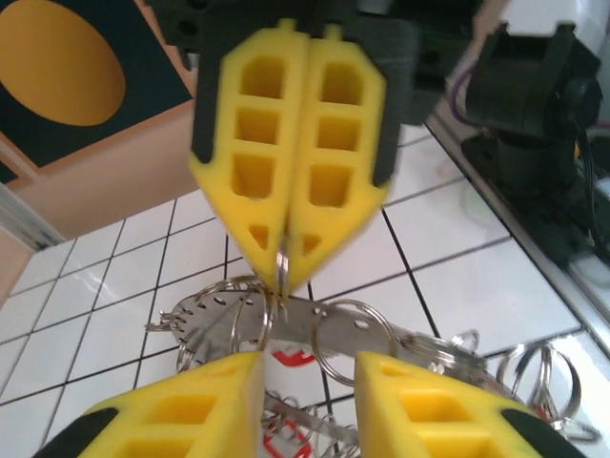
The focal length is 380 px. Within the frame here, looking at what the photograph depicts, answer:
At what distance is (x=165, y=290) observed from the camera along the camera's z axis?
1.553 ft

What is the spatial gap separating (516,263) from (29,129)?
0.72m

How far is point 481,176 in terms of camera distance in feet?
1.34

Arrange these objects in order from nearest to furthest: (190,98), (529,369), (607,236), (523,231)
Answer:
(529,369) < (607,236) < (523,231) < (190,98)

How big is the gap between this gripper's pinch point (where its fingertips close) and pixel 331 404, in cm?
23.4

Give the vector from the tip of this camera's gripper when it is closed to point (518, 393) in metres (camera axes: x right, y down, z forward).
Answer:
(0.147, 0.078, 0.165)

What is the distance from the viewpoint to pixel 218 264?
18.52 inches

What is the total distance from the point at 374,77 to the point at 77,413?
1.490 ft

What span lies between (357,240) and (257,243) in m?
0.33

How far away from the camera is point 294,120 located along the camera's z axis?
90 millimetres

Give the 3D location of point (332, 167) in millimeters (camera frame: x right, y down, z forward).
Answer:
(7, -16, 92)

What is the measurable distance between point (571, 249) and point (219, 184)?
326 millimetres

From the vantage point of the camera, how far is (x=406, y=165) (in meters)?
0.47

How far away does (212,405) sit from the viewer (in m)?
0.07

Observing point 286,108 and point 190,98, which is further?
point 190,98

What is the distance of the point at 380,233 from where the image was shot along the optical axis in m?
0.41

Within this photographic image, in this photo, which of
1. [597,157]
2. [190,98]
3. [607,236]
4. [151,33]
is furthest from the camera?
[190,98]

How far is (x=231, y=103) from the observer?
0.294 ft

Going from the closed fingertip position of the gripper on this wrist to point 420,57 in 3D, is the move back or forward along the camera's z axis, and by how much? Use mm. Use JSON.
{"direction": "forward", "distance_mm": 31}

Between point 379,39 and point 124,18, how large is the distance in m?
0.57

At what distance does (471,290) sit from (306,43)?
0.29m

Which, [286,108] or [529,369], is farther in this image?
[529,369]

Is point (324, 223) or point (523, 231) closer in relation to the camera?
point (324, 223)

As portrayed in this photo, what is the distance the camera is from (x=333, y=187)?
0.324 ft

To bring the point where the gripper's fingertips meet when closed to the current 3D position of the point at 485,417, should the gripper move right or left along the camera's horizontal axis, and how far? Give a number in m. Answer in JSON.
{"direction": "right", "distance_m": 0.029}

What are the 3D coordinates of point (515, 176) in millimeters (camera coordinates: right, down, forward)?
(199, -52, 352)

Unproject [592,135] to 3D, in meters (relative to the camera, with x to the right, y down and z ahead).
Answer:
(0.303, -0.101, 0.391)
